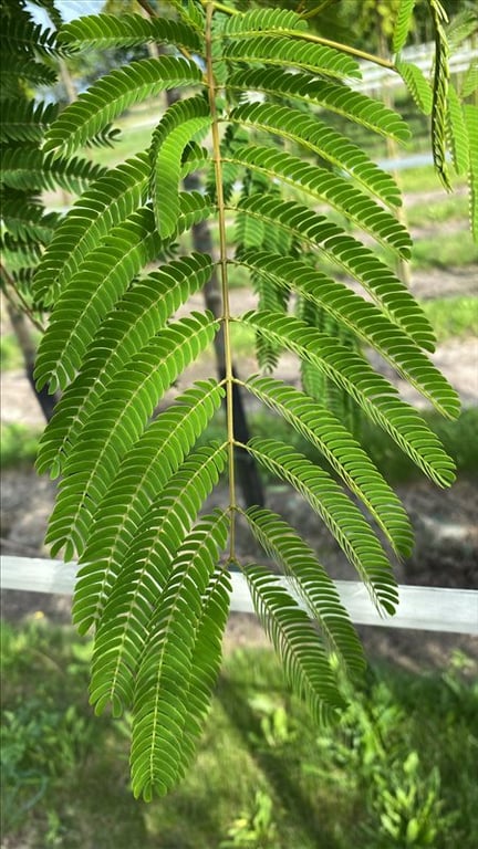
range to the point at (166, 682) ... 42.1 cm.
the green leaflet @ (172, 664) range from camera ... 42.2 cm.
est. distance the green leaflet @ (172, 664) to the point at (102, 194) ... 20.7 cm.
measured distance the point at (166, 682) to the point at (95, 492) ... 8.6 cm.
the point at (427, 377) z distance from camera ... 43.7 cm.
